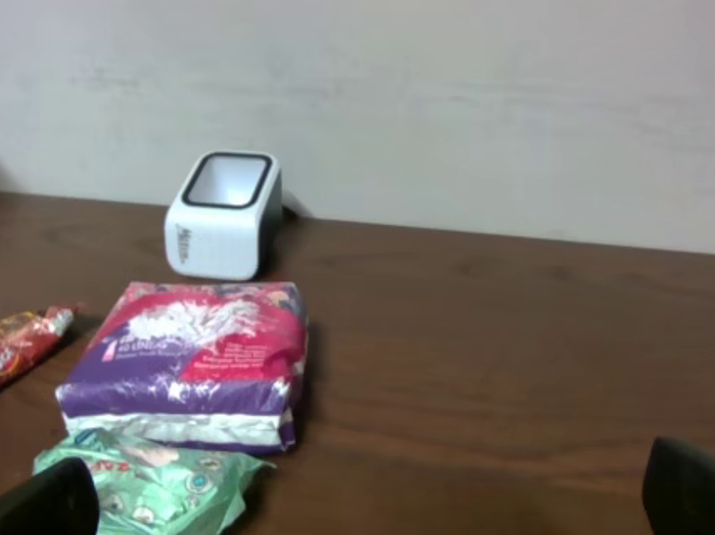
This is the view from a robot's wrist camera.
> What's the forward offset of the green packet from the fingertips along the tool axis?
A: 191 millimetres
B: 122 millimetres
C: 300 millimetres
B: 122 millimetres
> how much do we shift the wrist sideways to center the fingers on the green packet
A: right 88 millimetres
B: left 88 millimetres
B: left 88 millimetres
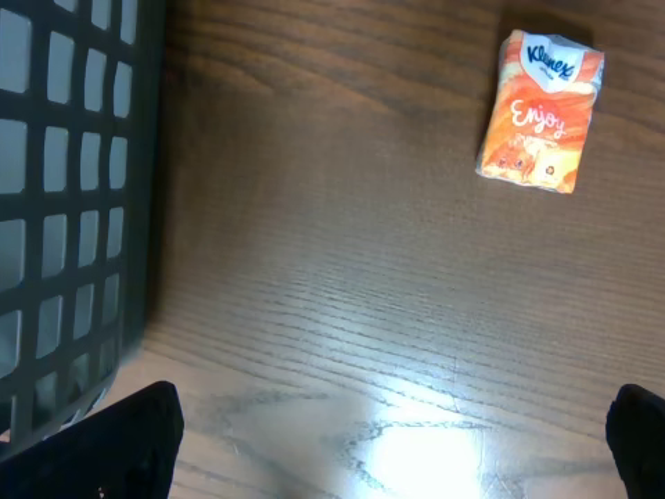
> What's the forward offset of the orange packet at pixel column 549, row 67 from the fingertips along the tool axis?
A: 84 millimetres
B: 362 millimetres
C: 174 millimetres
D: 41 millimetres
C: 174 millimetres
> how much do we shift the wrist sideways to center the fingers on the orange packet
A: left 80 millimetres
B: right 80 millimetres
B: right 80 millimetres
